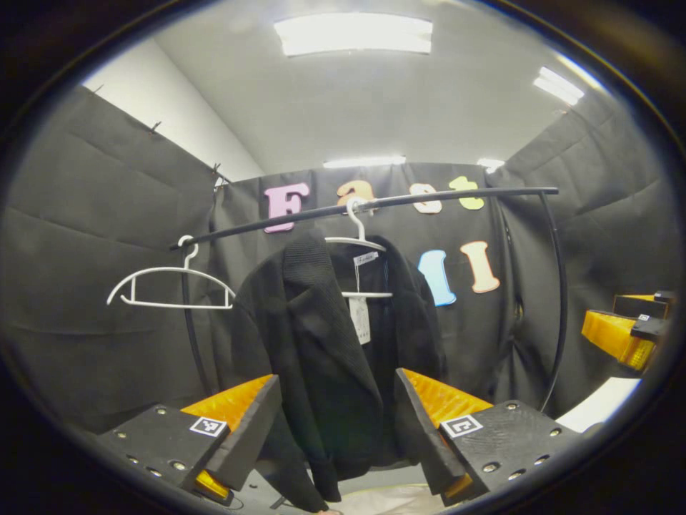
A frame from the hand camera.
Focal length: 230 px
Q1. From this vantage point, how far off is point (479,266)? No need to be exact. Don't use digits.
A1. One hundred two centimetres

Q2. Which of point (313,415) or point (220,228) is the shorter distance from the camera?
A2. Point (313,415)

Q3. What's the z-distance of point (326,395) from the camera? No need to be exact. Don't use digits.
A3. Twenty-seven centimetres

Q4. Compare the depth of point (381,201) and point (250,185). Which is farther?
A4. Point (250,185)

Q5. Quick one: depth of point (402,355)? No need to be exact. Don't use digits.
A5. Thirty-eight centimetres

